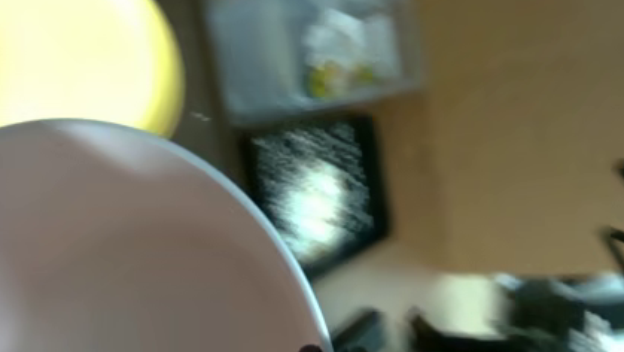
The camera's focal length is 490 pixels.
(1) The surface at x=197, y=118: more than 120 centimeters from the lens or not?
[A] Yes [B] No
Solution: B
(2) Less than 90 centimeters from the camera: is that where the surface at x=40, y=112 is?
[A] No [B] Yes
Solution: B
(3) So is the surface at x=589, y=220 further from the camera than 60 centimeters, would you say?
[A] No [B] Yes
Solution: B
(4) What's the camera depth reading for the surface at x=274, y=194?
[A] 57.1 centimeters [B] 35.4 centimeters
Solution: A
